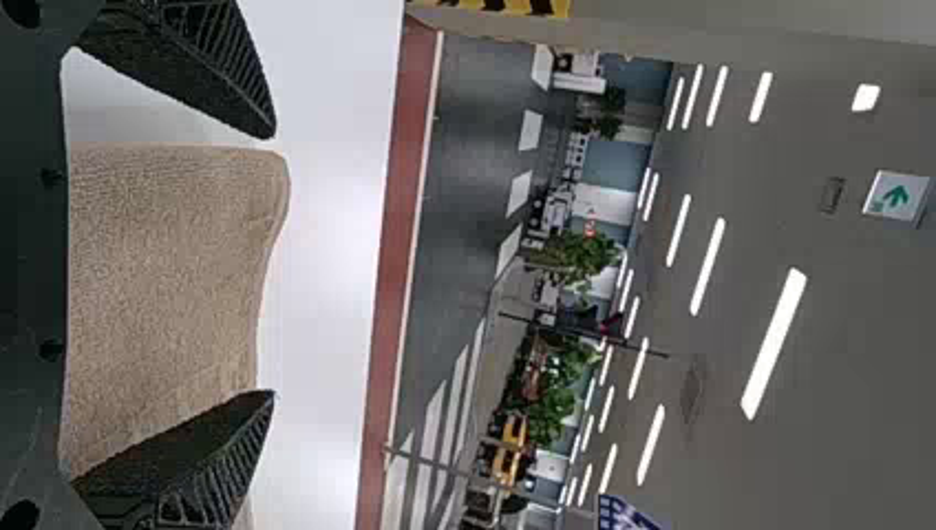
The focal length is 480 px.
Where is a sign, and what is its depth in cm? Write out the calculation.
Location: (899, 193)
Edges: (893, 217), (900, 175)
Size in pixels = sqrt((900 - 893)^2 + (217 - 175)^2) = 43 px
Real size: about 20.8 cm
Depth = focal length * real size / size in pixels = 480 * 20.8 / 43 = 232.2 cm
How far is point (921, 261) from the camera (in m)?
2.384
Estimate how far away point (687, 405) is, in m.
5.372
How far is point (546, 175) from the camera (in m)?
10.500
